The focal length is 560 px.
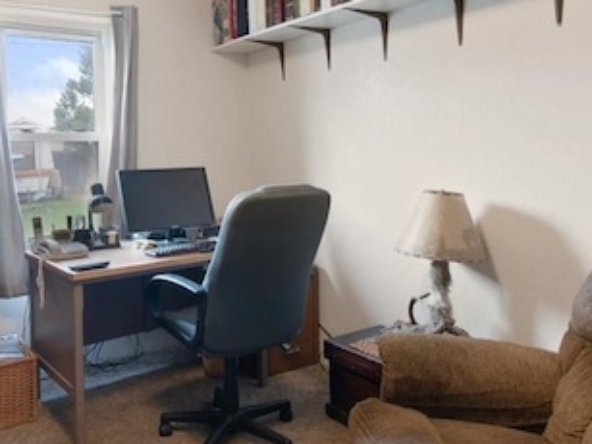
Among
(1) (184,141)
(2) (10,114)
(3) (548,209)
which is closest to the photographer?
(3) (548,209)

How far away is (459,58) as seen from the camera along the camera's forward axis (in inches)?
94.5

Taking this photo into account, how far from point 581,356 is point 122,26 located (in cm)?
258

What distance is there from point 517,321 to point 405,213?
66 centimetres

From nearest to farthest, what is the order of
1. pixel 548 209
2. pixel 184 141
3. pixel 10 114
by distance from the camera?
pixel 548 209
pixel 10 114
pixel 184 141

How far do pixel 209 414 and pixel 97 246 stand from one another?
0.99 meters

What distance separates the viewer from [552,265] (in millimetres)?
2218

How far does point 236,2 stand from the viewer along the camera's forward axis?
315 centimetres

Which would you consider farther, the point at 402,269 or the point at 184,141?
the point at 184,141

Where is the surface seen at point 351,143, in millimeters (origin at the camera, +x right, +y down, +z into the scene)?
(278, -417, 2945)

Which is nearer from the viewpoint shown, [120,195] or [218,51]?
[120,195]

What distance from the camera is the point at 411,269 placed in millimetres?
2745

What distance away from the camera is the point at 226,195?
359 centimetres

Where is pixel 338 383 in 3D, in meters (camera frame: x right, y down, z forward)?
(0.17, 0.69, 2.57)

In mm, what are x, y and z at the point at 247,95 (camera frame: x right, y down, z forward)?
(-325, -836, 3578)

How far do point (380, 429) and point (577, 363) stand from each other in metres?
0.63

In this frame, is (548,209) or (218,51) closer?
(548,209)

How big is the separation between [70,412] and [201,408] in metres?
0.62

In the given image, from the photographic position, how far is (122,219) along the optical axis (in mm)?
2910

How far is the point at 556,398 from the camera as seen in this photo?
1809mm

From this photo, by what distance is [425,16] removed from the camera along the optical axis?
250 cm

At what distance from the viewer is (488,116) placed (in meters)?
2.33

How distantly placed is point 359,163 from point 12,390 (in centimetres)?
197
